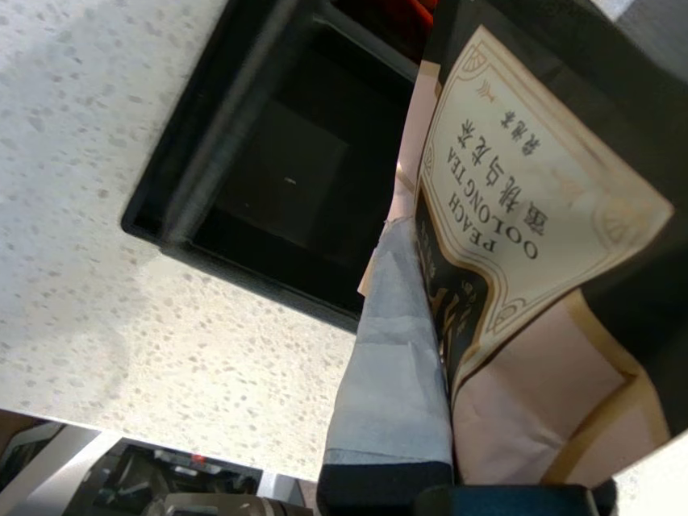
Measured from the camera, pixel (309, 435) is 28.4 cm away.
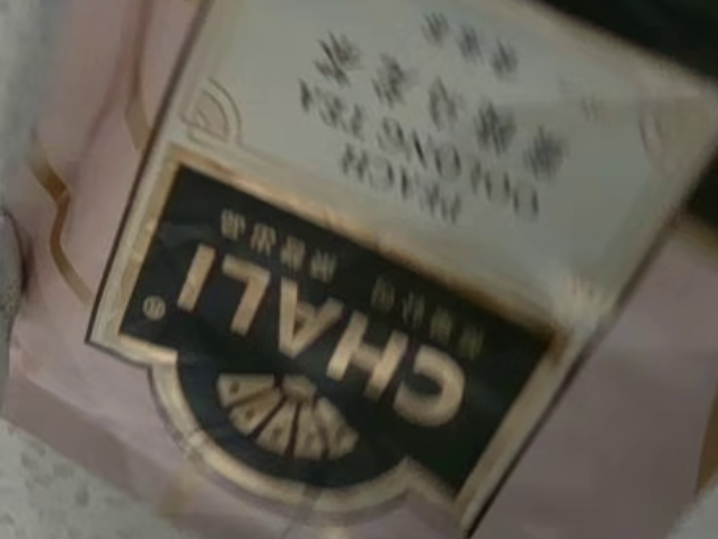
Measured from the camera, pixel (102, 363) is 13.4 cm away.
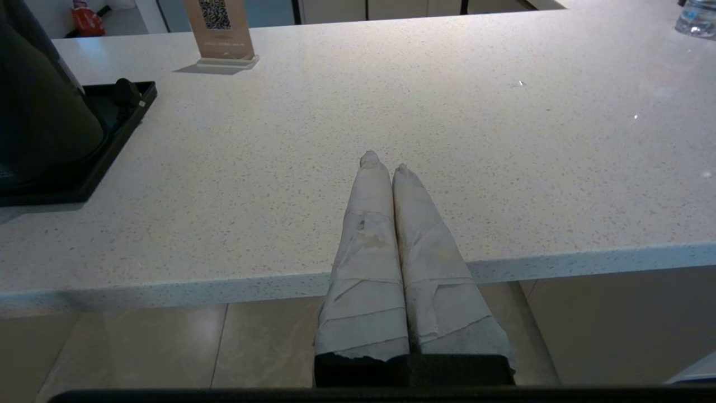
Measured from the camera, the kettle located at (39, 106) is 35.6 cm away.
